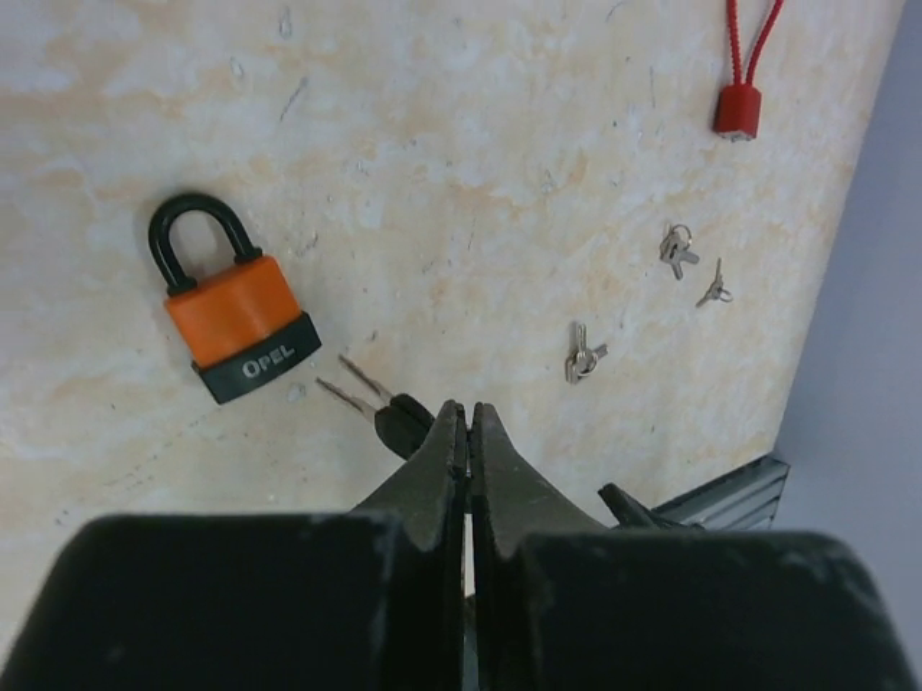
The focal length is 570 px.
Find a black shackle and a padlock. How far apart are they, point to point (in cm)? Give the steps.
Black shackle: at (188, 202), depth ≈ 19.2 cm
Padlock: at (241, 323), depth ≈ 20.3 cm
Gap across the image ≈ 4.4 cm
Depth gap = 20.3 - 19.2 = 1.1 cm
Total distance = √(gap across the image² + depth gap²) = √(4.4² + 1.1²) = 4.5 cm
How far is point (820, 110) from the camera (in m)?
0.486
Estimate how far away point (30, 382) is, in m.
0.186
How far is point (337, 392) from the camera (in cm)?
26.3
